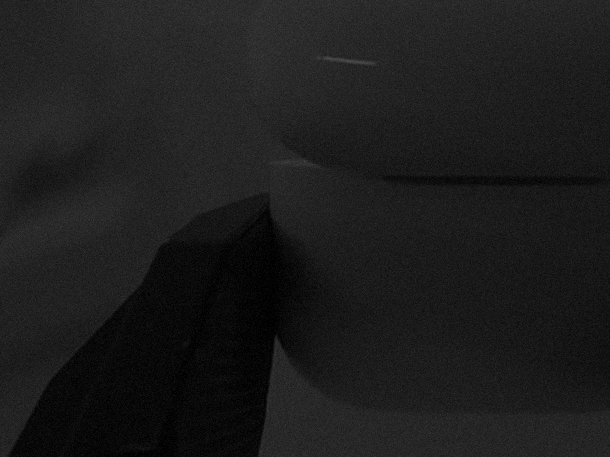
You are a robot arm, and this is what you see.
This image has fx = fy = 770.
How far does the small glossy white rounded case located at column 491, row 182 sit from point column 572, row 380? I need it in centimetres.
approximately 2.5 centimeters
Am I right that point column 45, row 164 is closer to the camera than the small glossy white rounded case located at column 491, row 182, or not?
no
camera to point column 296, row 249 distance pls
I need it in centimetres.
approximately 8.9 centimeters
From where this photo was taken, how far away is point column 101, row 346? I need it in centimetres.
approximately 7.1 centimeters
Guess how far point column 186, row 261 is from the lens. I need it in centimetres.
approximately 8.1 centimeters
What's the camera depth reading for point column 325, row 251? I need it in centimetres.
approximately 8.7 centimeters
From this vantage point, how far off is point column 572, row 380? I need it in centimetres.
approximately 8.4 centimeters
